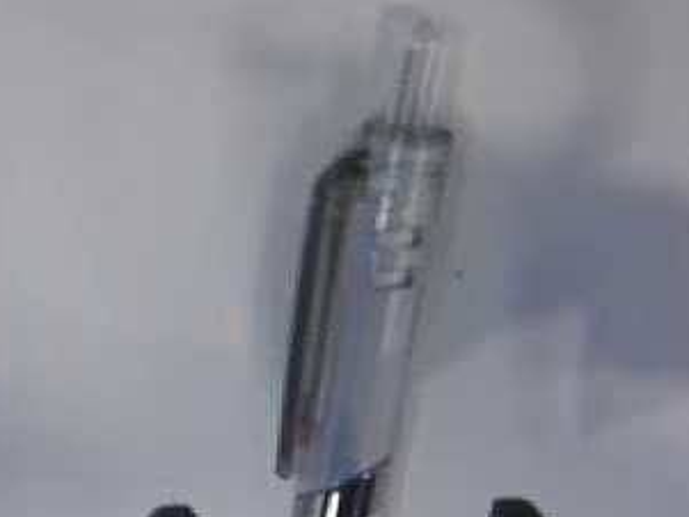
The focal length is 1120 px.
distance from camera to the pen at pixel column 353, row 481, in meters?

0.141

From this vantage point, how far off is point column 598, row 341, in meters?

0.141

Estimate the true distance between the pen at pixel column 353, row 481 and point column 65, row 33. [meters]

0.067

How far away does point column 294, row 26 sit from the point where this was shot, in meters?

0.137

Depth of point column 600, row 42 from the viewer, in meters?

0.134

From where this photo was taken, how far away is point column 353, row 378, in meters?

0.140

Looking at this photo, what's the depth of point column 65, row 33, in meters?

0.140

